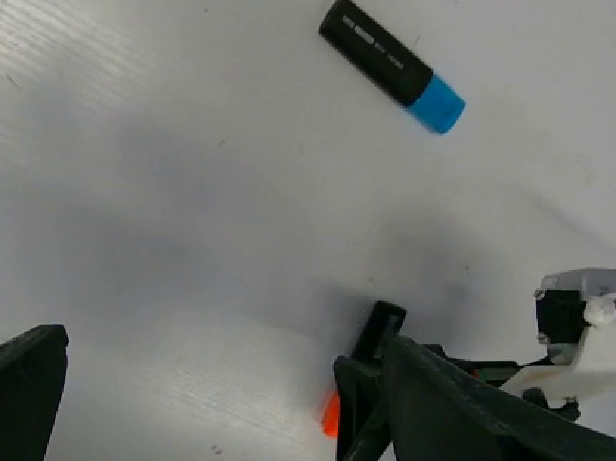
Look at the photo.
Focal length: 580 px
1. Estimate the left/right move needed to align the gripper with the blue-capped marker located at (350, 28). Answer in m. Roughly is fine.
For the blue-capped marker located at (350, 28): 0.06 m right.
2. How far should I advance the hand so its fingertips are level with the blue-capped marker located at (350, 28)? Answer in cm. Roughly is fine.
That'd be 24 cm.
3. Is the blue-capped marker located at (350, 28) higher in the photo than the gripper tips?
Yes.
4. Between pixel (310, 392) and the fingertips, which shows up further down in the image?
In the image, pixel (310, 392) appears further down.
